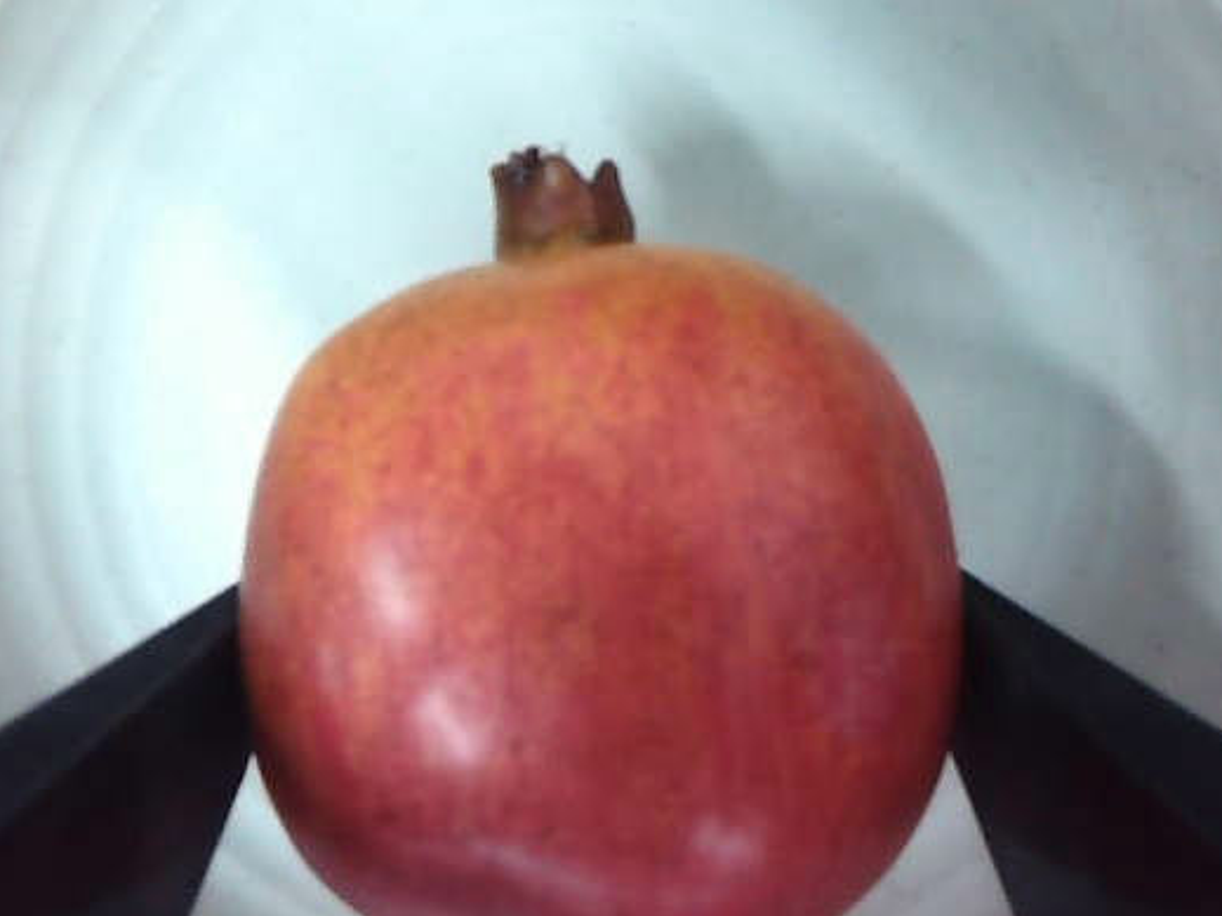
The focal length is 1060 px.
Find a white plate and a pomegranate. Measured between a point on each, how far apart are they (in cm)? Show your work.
White plate: pixel (891, 48), depth ≈ 15.6 cm
Pomegranate: pixel (603, 589), depth ≈ 8.3 cm
Difference across the image ≈ 7.6 cm
Depth difference = 15.6 - 8.3 = 7.3 cm
Straight-line distance = √(difference across the image² + depth difference²) = √(7.6² + 7.3²) = 10.5 cm
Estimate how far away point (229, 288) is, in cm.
17.3
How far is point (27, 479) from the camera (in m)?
0.17
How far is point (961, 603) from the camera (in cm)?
10.8
